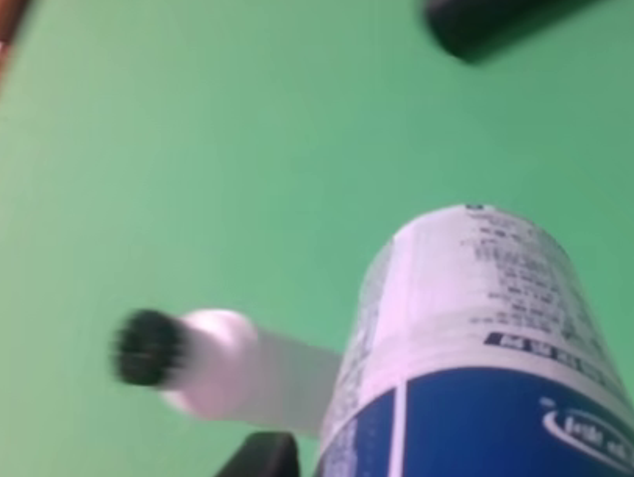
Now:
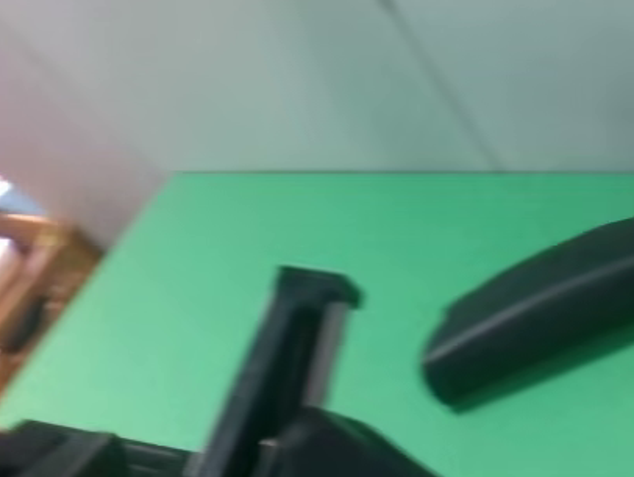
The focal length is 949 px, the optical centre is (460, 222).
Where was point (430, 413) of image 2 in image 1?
[436, 64]
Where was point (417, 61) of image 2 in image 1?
out of view
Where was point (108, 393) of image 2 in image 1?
[98, 70]
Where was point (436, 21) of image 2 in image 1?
out of view
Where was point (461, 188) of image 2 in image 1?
out of view
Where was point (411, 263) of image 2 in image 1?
out of view
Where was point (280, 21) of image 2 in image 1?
out of view
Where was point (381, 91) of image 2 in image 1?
out of view
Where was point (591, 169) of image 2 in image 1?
out of view
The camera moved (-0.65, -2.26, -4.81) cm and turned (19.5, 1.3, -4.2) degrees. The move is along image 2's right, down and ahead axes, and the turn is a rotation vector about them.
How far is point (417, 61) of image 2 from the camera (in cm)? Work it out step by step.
In image 1: out of view, so can't triangulate
Depth ≈ 59.9 cm
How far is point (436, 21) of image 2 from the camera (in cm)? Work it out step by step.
In image 1: out of view, so can't triangulate
Depth ≈ 55.8 cm
